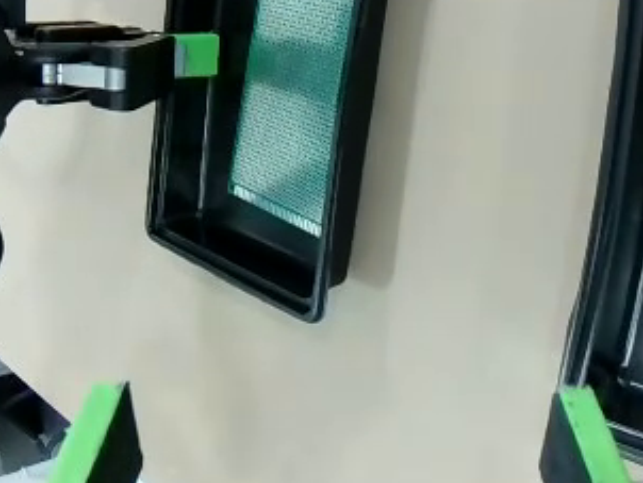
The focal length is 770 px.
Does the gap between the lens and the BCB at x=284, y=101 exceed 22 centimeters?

Yes.

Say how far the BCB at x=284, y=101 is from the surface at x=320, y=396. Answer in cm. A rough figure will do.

15 centimeters.

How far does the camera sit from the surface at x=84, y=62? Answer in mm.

299 millimeters.

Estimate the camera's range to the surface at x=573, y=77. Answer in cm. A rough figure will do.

26 centimeters.

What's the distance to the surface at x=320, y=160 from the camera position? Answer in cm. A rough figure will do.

35 centimeters.

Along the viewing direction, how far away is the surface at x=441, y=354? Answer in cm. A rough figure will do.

32 centimeters.

